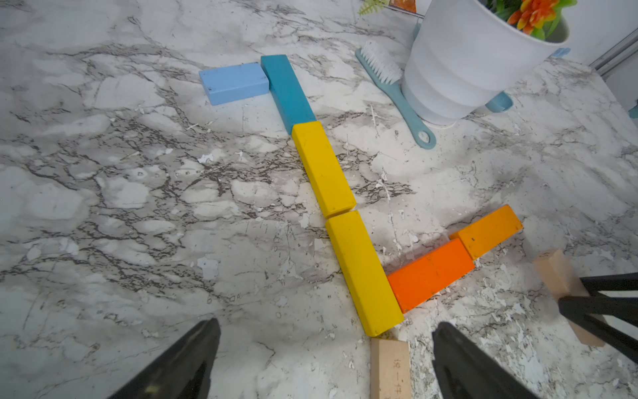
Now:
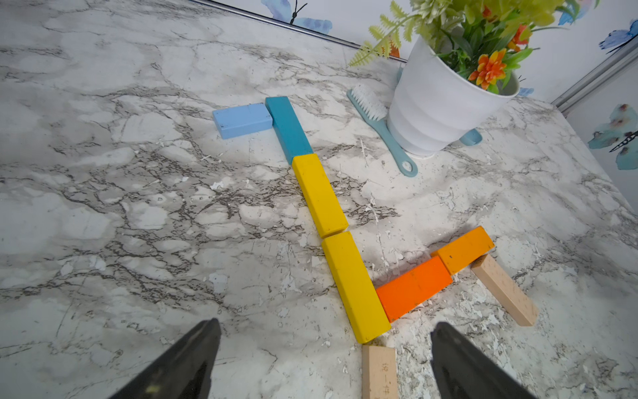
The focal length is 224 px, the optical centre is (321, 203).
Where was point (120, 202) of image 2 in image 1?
[94, 178]
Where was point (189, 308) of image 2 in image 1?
[175, 296]
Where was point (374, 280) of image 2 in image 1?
[385, 266]
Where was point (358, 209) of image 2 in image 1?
[368, 186]
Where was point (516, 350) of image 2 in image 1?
[544, 343]
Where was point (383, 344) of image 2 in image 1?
[394, 337]
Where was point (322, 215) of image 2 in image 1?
[326, 192]
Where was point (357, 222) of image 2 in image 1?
[366, 200]
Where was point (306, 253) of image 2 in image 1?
[308, 235]
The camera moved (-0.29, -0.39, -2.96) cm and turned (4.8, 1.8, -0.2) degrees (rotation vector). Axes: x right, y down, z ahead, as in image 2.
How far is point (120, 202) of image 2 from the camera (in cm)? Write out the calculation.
In image 1: (94, 178)
Lens distortion: small
Corrected for the turn = (94, 178) rotated by (-4.8, -1.8, 0.2) degrees = (81, 196)
Shift in x = 81 - 120 = -39 px
Pixels from centre = 81 - 321 = -240 px
Depth = (focal length × move right - pixels from centre × move ahead) / shift = (224 × (-0.29) - (-240) × (-2.96)) / (-39) = (-64.96 - 710.4) / (-39) = -775.36 / (-39) = 19.9 cm
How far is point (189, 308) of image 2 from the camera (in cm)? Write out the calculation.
In image 1: (175, 296)
Lens distortion: small, but non-square pixels can throw off triangulation
Depth by eye ≈ 17.6 cm
